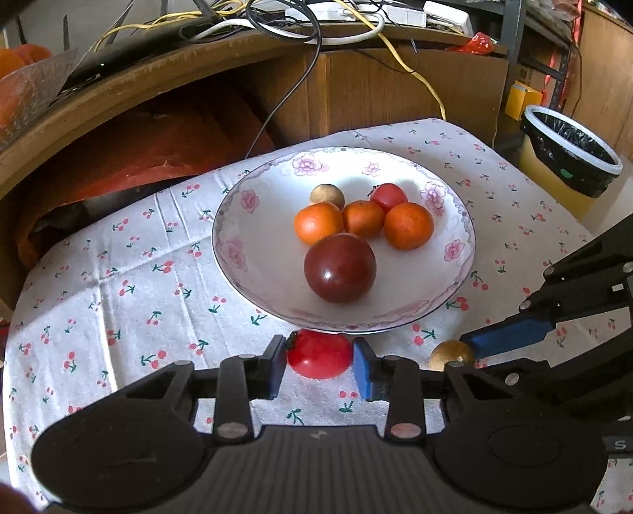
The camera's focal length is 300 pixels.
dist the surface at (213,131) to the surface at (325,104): 5.9 inches
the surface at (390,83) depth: 11.9 inches
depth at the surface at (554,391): 2.9 inches
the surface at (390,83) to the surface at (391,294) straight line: 11.0 inches
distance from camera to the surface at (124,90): 5.8 inches
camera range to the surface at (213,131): 13.2 inches
